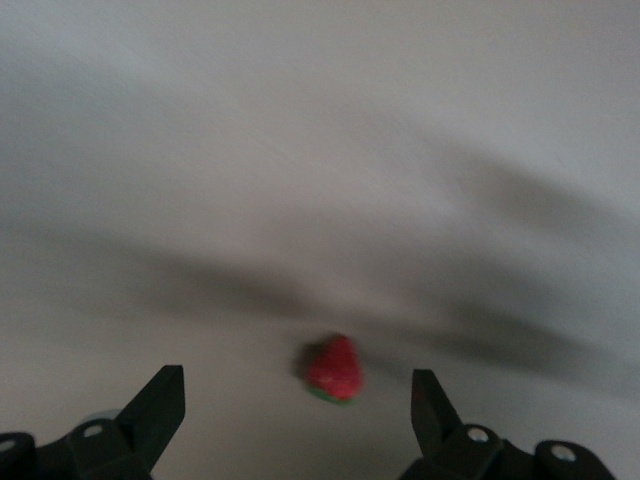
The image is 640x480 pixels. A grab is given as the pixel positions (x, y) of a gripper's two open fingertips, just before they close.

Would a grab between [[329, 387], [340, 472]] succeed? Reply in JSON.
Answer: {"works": false, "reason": "misses"}

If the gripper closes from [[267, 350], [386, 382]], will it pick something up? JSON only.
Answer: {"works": true}

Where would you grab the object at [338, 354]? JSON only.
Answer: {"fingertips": [[331, 407], [332, 311]]}

